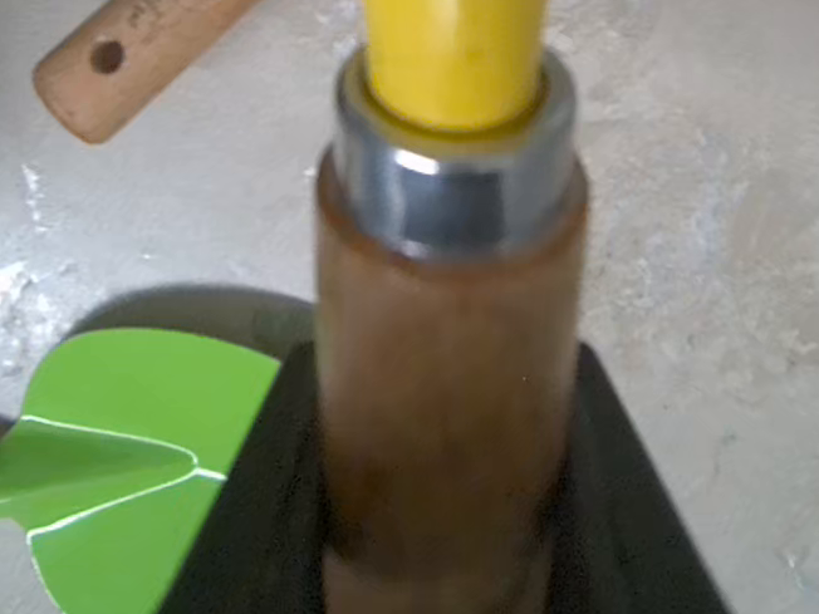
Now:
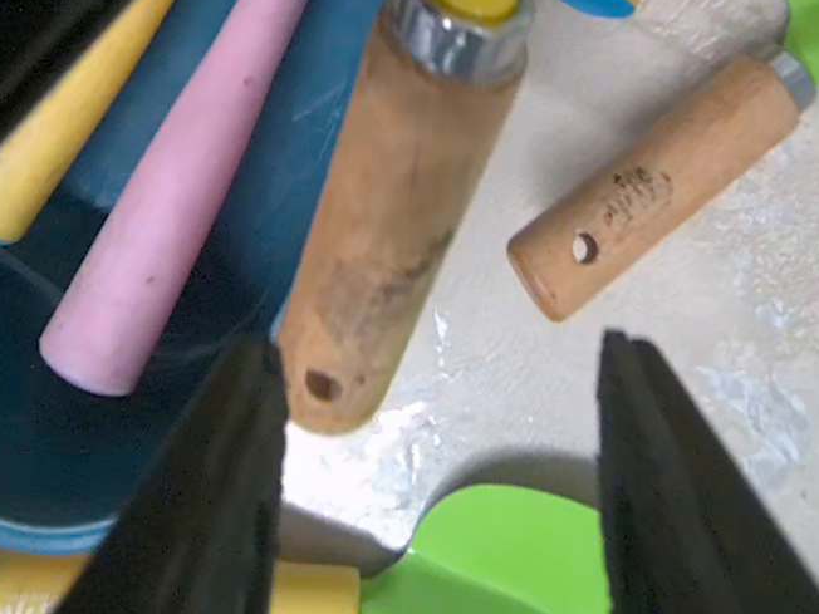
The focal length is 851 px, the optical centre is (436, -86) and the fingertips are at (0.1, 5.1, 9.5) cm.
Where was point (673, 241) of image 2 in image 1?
[251, 40]
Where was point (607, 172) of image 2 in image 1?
out of view
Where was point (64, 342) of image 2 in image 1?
out of view
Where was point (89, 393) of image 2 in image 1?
out of view
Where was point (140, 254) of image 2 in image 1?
out of view
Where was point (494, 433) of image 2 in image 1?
[106, 279]
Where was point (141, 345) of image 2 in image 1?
out of view
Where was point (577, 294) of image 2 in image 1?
[106, 110]
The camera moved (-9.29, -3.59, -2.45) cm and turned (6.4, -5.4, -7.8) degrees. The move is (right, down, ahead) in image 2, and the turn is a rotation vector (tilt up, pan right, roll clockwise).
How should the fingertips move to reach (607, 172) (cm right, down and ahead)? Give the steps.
In image 1: out of view, so can't triangulate
Depth by eye ≈ 21.6 cm
Right of the camera ≈ 4.4 cm
Down from the camera ≈ 6.1 cm
Offset = (right, down, depth) − fingertips = (4.4, 6.1, 21.6) − (0.1, 5.1, 9.5) = (4.3, 1.0, 12.1) cm
Would the fingertips close on that exact spot? no
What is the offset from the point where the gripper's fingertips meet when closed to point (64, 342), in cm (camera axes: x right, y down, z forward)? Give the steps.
In image 1: out of view, so can't triangulate
Depth by eye ≈ 20.3 cm
Right of the camera ≈ -8.9 cm
Down from the camera ≈ 9.5 cm
Offset = (right, down, depth) − fingertips = (-8.9, 9.5, 20.3) − (0.1, 5.1, 9.5) = (-9.0, 4.4, 10.8) cm
Would the fingertips close on that exact spot? no
